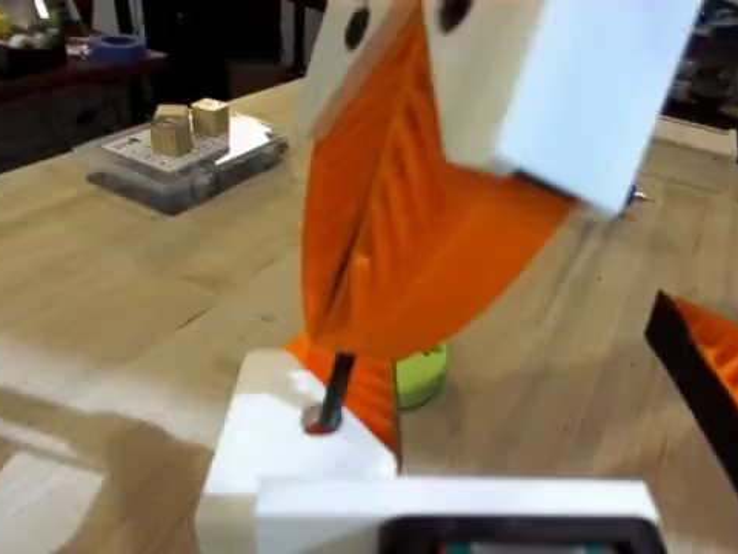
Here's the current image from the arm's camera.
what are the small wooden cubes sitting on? a clear plastic case
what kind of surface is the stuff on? It's on a light brown wooden tabletop.
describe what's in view Orange ribbed gripper parts with white mounts fill the middle of the frame, blurry up close, with a round lime-green object partly hidden behind them. Further back on the left, a few wooden cubes sit on a clear plastic case. Another orange and black piece pokes in at the right edge, and the background is dark and cluttered.
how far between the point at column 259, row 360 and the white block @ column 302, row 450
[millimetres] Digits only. 31
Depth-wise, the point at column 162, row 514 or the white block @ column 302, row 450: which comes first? white block @ column 302, row 450
